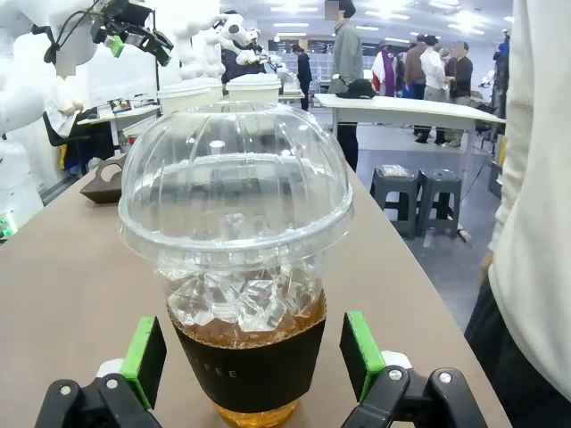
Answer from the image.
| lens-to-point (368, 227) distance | 396 mm. |
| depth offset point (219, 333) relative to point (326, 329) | -131 mm. |
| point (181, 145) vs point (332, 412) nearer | Point (181, 145). |
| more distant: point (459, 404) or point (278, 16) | Point (278, 16). |
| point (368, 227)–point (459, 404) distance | 334 mm. |
